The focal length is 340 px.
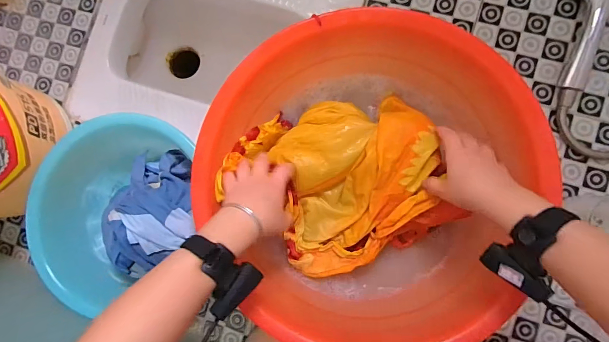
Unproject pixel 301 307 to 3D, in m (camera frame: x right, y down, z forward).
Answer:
(-0.005, 0.209, 0.525)

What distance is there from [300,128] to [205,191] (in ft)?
0.602

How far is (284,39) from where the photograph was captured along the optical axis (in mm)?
462

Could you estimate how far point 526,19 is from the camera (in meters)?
0.574

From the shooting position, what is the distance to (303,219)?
0.562m

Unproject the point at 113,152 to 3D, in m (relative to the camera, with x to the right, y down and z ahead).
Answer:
(-0.330, -0.033, 0.575)

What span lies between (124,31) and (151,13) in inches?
2.78

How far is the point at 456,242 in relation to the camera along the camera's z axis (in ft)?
1.749

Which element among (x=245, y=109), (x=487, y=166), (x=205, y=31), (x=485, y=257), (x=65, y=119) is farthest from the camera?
(x=205, y=31)

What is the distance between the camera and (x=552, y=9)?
0.565m

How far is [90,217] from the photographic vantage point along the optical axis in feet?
1.978

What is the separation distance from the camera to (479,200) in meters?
0.393

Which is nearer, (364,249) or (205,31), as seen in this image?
(364,249)

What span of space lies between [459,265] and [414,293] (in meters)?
0.079

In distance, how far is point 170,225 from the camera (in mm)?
486

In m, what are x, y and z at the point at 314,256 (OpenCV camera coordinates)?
(0.015, 0.137, 0.551)

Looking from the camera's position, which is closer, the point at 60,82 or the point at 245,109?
the point at 245,109

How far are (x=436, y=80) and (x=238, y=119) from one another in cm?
30.2

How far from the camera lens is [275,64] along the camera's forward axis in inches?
18.90

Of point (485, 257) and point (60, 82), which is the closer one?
point (485, 257)

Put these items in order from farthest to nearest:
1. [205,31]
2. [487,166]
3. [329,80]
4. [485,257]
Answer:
[205,31] > [329,80] > [487,166] > [485,257]

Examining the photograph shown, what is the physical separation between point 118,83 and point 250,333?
517 mm

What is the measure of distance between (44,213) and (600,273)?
2.330ft
